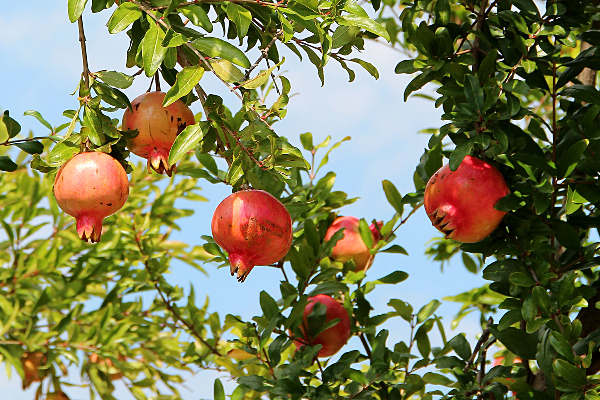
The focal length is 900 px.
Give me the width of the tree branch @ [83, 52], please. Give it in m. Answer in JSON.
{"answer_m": 0.007}
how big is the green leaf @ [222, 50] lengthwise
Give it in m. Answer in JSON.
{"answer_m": 0.061}
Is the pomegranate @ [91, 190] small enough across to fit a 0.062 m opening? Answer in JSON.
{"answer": false}
